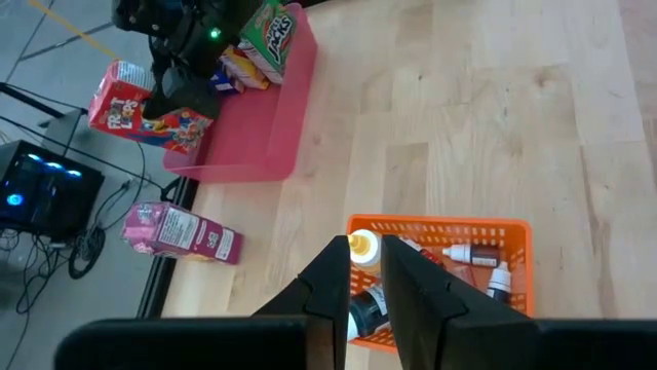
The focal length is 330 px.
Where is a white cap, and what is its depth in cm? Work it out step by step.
Position in the image: (457, 252)
Edges: (442, 253), (469, 253)
Span in pixels = 469 - 442 = 27 px
Real span ≈ 2.4 cm
Depth = focal length × real span / span in pixels = 330 × 2.4 / 27 = 29.3 cm
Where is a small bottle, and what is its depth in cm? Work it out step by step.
Position in the image: (477, 255)
Edges: (442, 251), (498, 257)
Span in pixels = √((498 - 442)² + (257 - 251)²) = 56 px
Real span ≈ 4.8 cm
Depth = focal length × real span / span in pixels = 330 × 4.8 / 56 = 28.3 cm
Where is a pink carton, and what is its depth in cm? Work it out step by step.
Position in the image: (165, 231)
Edges: (125, 221), (241, 245)
Span in pixels = √((241 - 125)² + (245 - 221)²) = 118 px
Real span ≈ 13.2 cm
Depth = focal length × real span / span in pixels = 330 × 13.2 / 118 = 36.9 cm
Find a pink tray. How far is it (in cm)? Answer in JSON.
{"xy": [249, 145], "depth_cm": 49.9}
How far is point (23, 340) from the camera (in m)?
1.944
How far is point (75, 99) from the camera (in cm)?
287.3
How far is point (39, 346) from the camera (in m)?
1.856
